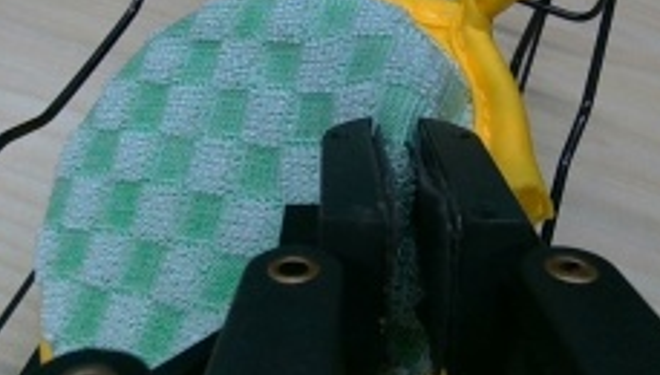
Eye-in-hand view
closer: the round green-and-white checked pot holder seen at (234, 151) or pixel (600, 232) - The round green-and-white checked pot holder seen at (234, 151)
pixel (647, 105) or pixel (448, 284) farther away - Pixel (647, 105)
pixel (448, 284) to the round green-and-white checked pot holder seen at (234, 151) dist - 0.059 m
